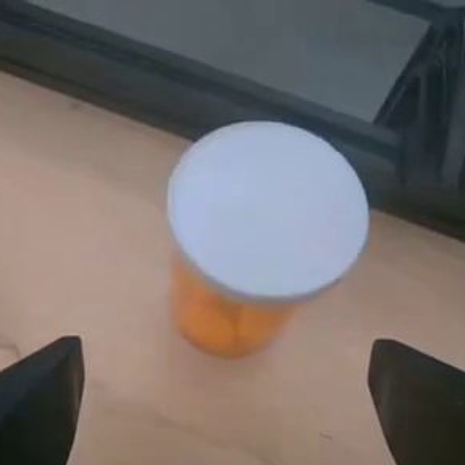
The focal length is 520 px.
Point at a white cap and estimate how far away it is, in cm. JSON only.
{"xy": [269, 214], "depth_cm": 11.3}
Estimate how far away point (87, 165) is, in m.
0.206
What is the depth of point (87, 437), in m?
0.172
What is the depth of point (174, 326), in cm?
18.8
